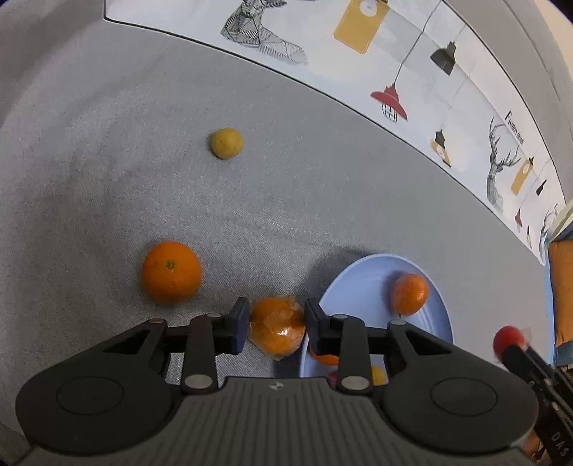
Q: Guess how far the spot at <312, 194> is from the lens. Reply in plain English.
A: The distance between the lens and the spot at <312, 194> is 24.1 centimeters.
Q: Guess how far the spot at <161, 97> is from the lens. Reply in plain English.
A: The distance between the lens and the spot at <161, 97> is 20.0 centimeters.
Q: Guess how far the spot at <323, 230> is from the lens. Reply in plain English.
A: The distance between the lens and the spot at <323, 230> is 23.3 centimeters.
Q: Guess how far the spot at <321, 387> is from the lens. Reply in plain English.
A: The distance between the lens and the spot at <321, 387> is 5.7 centimeters.
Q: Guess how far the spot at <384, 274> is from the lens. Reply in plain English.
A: The distance between the lens and the spot at <384, 274> is 23.6 centimeters.
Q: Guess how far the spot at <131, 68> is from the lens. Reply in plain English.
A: The distance between the lens and the spot at <131, 68> is 19.1 centimeters.
